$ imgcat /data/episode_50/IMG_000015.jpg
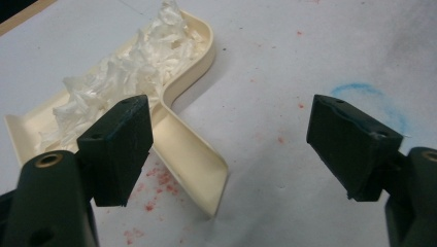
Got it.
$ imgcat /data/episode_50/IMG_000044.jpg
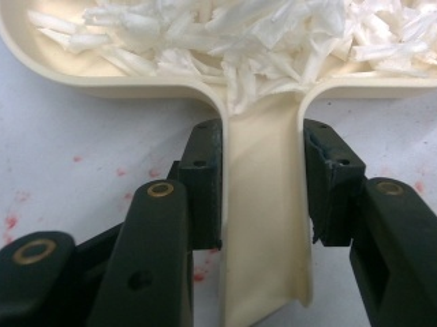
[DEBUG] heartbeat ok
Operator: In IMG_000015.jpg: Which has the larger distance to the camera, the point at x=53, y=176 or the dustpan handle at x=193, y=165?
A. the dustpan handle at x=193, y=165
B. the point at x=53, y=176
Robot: A. the dustpan handle at x=193, y=165
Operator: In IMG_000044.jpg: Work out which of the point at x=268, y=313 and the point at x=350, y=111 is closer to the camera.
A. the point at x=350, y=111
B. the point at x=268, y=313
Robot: B. the point at x=268, y=313
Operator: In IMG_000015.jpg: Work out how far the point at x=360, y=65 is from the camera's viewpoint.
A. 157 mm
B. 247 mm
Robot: A. 157 mm
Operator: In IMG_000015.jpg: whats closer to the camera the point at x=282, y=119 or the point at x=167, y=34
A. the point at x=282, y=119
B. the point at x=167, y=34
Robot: A. the point at x=282, y=119
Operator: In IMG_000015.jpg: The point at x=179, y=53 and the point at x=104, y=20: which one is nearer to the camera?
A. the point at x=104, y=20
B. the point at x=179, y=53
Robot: B. the point at x=179, y=53
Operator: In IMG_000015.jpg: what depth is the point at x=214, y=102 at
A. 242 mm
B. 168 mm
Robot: B. 168 mm
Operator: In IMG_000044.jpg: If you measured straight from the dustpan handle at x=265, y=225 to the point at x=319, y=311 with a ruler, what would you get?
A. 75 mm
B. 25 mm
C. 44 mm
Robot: C. 44 mm
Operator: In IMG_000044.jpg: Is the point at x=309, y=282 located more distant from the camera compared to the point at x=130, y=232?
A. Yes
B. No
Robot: A. Yes
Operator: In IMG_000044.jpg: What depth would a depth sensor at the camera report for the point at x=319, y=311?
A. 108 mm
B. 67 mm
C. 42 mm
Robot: A. 108 mm
